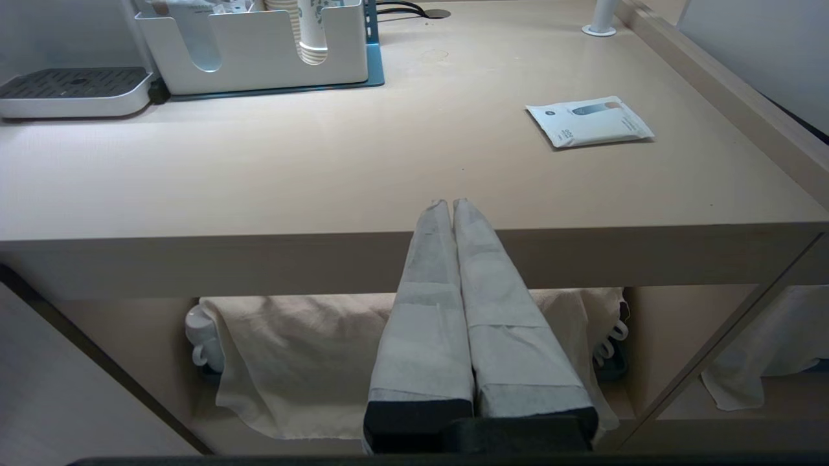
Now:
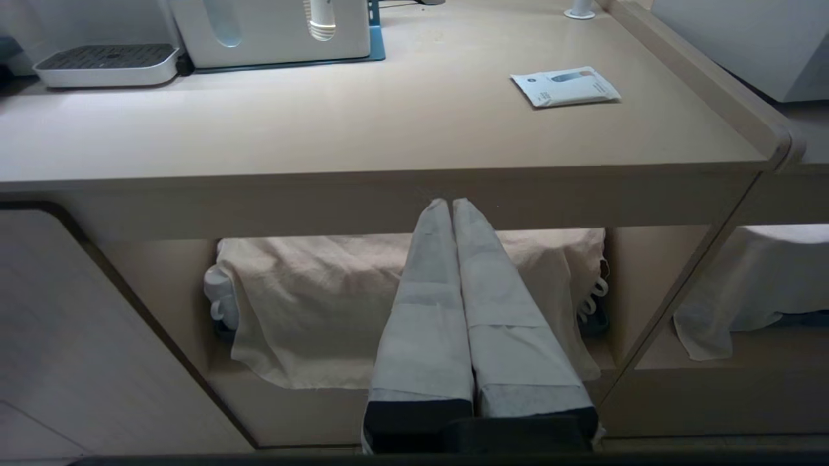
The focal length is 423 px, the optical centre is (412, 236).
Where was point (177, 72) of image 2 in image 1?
[150, 100]
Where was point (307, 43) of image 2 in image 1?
[296, 68]
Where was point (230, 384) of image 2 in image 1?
[214, 433]
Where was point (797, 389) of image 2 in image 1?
out of view
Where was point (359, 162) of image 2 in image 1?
[351, 219]
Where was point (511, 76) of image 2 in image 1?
[527, 107]
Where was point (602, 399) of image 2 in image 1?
[618, 446]
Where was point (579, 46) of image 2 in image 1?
[600, 69]
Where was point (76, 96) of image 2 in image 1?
[33, 128]
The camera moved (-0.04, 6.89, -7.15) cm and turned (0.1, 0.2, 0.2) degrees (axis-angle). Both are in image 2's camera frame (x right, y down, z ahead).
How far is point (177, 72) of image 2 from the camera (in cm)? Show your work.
Same point in image 1: (150, 100)
Lens distortion: small
With the camera's turn undone = (150, 100) rotated by (-0.1, -0.2, -0.2) degrees = (148, 101)
Disparity in x = 148 − 177 = -29 px
Pixels from centre = 148 − 412 = -264 px
Depth = (focal length × move right − pixels from centre × move ahead) ÷ disparity = (423 × (-0.04) − (-264) × (-7.15)) ÷ (-29) = (-16.92 − 1887.6) ÷ (-29) = -1904.52 ÷ (-29) = 65.7 cm
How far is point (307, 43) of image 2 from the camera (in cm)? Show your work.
Same point in image 1: (296, 68)
Lens distortion: small
With the camera's turn undone = (296, 68) rotated by (-0.1, -0.2, -0.2) degrees = (294, 69)
Disparity in y = 69 − 43 = 26 px
Pixels from centre = 69 − 236 = -167 px
Depth = (focal length × move down − pixels from centre × move ahead) ÷ disparity = (423 × 6.89 − (-167) × (-7.15)) ÷ 26 = (2914.47 − 1194.05) ÷ 26 = 1720.42 ÷ 26 = 66.2 cm
